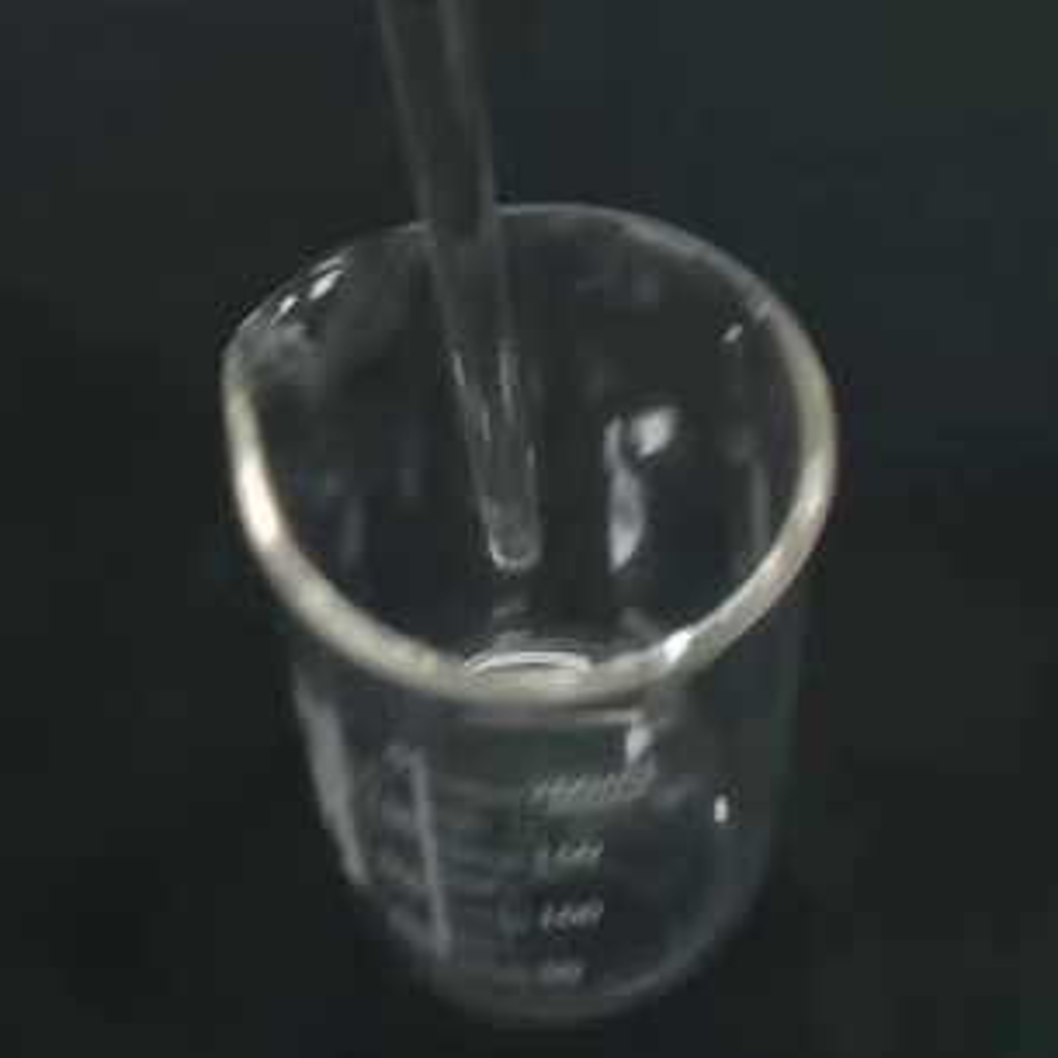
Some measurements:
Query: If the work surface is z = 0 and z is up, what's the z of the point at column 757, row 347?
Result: Its height is 9.6 cm.
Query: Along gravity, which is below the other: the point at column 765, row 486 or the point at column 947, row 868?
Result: It's the point at column 947, row 868.
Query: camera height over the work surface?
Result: It's 29.8 cm up.
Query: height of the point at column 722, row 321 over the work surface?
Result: Its height is 9.4 cm.
